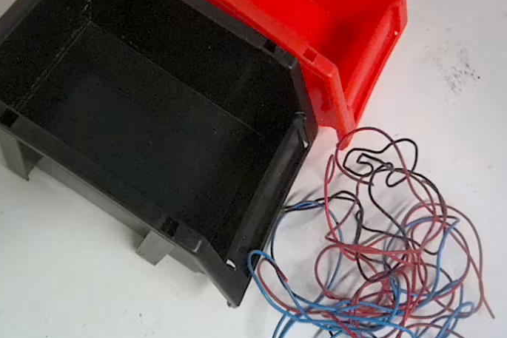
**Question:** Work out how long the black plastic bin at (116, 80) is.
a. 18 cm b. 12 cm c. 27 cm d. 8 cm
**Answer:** a

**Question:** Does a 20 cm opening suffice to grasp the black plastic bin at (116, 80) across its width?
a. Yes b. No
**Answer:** a

